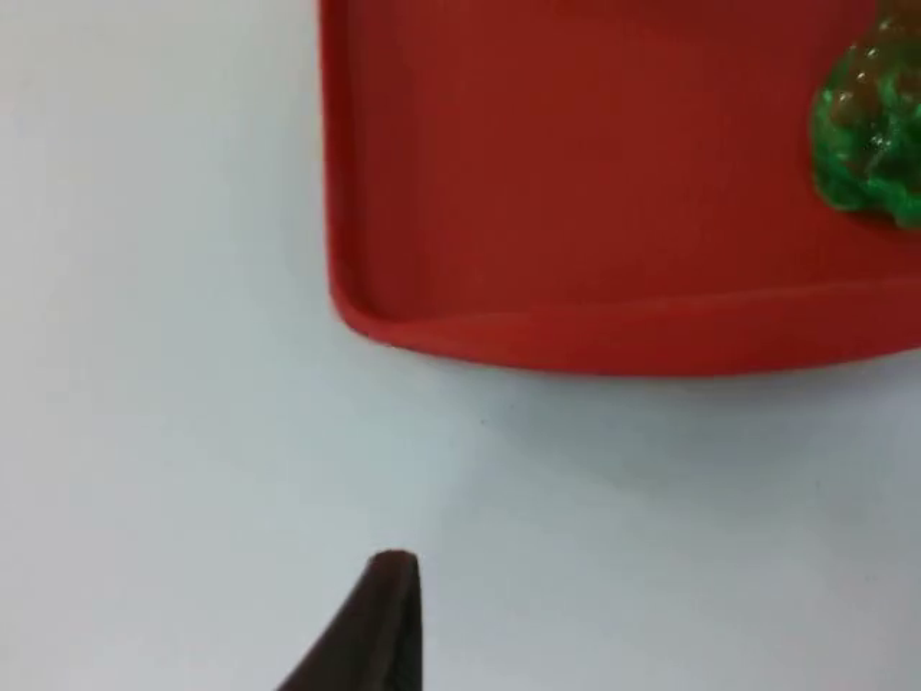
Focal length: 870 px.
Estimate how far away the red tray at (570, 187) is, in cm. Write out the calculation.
Actual size ≈ 16.7 cm
Edge pixels: (328, 187), (810, 187)
Apparent size = 810 − 328 = 482 px
Distance = focal length × actual size ÷ apparent size = 870 × 16.7 ÷ 482 = 30.1 cm
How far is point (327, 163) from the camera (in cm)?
31.3
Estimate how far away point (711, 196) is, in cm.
30.6
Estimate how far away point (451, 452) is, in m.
0.28
